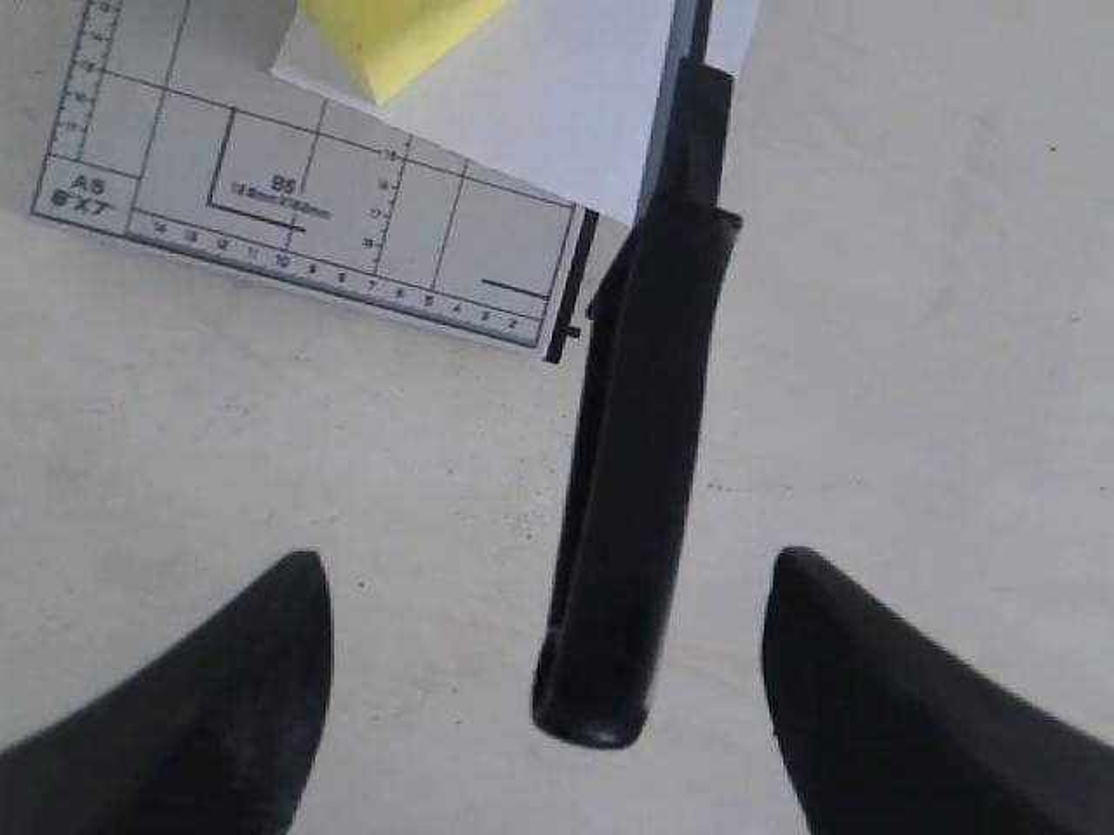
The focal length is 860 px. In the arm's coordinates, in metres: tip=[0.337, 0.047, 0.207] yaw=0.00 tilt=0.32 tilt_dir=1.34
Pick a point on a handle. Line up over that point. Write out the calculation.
Handle: at (636, 470)
Spot straight below the gripper: (550, 608)
Gap right in the picture ≈ 0.008 m
Gap up in the picture ≈ 0.022 m
Picture right, in the arm's axes = (cos(yaw), sin(yaw)) = (cos(0.00), sin(0.00)) = (1.000, 0.000)
Picture up, in the arm's axes = (-sin(yaw), cos(yaw)) = (0.000, 1.000)
Move = gap right × picture right + gap up × picture up = 0.008 × (1.000, 0.000) + 0.022 × (0.000, 1.000) = (0.008, 0.022) m
Goal = tip + move = (0.337, 0.047) + (0.008, 0.022) = (0.345, 0.069) m
Length of the move = √(0.008² + 0.022²) = 0.023 m
Lined up already (within 0.02 m)? 0.023 ≥ 0.02, so no
